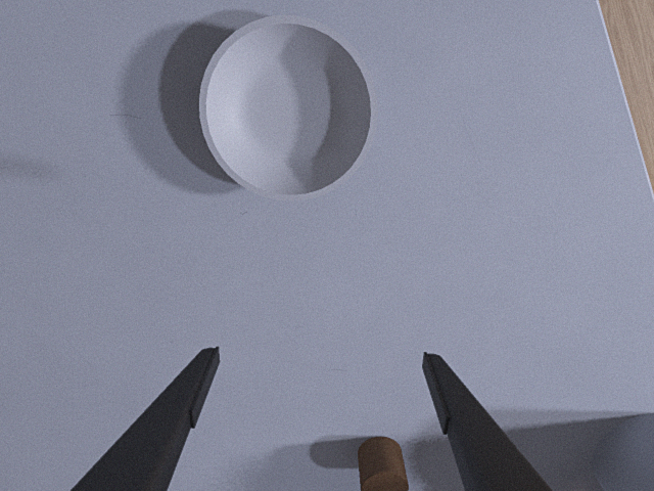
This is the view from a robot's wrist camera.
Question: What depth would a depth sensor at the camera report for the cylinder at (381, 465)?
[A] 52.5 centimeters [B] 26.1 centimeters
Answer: B

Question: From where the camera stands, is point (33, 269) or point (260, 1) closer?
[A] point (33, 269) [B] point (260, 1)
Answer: B

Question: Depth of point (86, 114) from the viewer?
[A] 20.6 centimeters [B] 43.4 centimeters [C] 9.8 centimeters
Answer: A

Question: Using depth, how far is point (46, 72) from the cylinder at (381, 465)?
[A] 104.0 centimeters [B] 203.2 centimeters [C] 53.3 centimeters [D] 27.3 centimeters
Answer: D

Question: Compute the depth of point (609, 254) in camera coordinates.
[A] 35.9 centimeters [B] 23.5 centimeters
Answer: B

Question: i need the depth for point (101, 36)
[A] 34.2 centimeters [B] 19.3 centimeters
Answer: B

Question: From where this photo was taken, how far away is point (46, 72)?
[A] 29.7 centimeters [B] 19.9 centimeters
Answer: B

